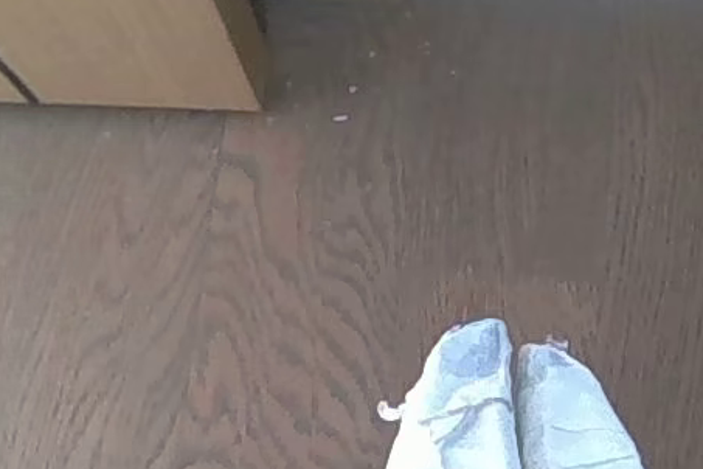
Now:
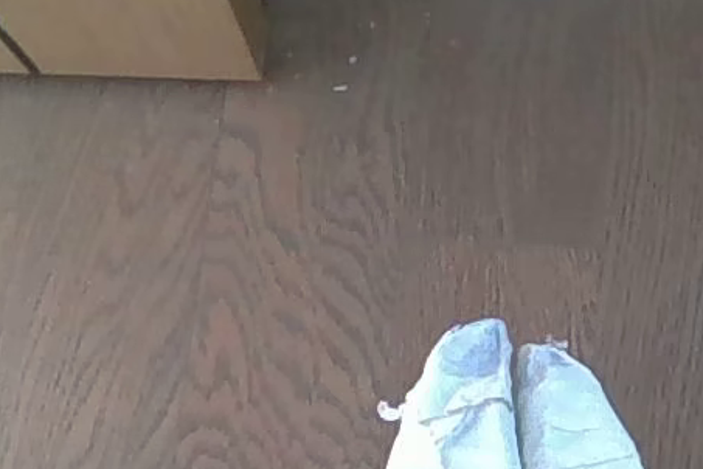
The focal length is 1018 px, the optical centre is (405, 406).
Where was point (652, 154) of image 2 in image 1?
[653, 186]
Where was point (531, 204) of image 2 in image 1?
[531, 235]
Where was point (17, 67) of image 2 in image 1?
[15, 96]
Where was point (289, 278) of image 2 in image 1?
[288, 310]
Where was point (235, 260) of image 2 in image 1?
[234, 291]
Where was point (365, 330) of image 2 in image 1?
[365, 363]
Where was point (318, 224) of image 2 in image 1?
[318, 255]
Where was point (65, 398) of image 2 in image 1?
[63, 429]
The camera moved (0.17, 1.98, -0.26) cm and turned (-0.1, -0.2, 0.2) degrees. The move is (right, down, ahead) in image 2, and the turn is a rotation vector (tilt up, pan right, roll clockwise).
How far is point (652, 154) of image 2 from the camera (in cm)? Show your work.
In image 1: (653, 186)
Lens distortion: small
Corrected for the turn = (653, 186) rotated by (0.1, 0.2, -0.2) degrees = (656, 183)
Shift in y = 183 - 154 = 29 px
Pixels from centre = 183 - 406 = -223 px
Depth = (focal length * move down - pixels from centre * move ahead) / shift = (1018 * 1.98 - (-223) * (-0.26)) / 29 = (2015.64 - 57.98) / 29 = 1957.66 / 29 = 67.5 cm
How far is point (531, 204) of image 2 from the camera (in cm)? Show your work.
In image 1: (531, 235)
Lens distortion: small
Corrected for the turn = (531, 235) rotated by (0.1, 0.2, -0.2) degrees = (534, 233)
Shift in y = 233 - 204 = 29 px
Pixels from centre = 233 - 406 = -173 px
Depth = (focal length * move down - pixels from centre * move ahead) / shift = (1018 * 1.98 - (-173) * (-0.26)) / 29 = (2015.64 - 44.98) / 29 = 1970.66 / 29 = 68.0 cm
